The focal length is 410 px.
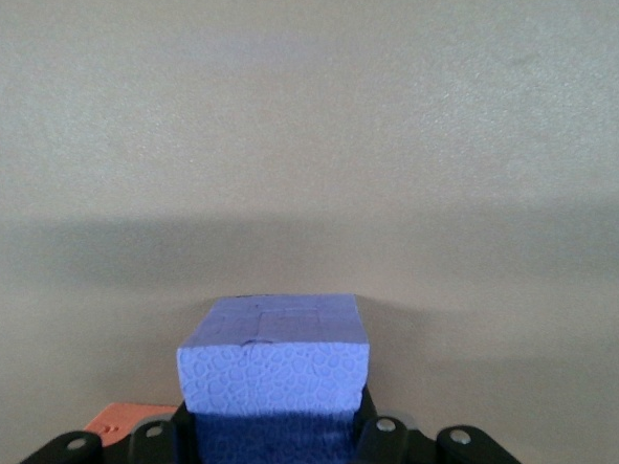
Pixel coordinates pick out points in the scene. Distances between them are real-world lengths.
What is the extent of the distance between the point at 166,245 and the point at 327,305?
0.077 metres

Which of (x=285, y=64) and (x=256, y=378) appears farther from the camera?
(x=285, y=64)

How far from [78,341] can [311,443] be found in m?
0.132

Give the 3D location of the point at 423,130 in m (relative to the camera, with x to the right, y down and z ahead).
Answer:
(0.046, -0.041, 0.163)

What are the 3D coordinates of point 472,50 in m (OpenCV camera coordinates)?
(0.063, -0.070, 0.157)

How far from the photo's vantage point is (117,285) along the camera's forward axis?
7.22 inches

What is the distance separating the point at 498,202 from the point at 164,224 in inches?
5.54

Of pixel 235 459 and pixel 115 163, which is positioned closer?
pixel 235 459

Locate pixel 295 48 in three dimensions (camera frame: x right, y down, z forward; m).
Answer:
(-0.005, -0.073, 0.163)

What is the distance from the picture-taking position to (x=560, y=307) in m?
0.167

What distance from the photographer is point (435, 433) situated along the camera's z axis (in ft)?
0.590

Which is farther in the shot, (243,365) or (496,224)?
(496,224)

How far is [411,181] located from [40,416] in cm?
21.0

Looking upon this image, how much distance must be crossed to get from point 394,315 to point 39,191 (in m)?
0.167

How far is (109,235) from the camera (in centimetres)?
18.0

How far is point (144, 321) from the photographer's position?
0.606ft

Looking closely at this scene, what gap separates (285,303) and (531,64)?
0.133m

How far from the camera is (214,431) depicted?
11.8 cm

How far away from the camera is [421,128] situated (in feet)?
0.534

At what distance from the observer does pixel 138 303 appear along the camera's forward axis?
184 millimetres

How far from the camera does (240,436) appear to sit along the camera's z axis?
11.8cm
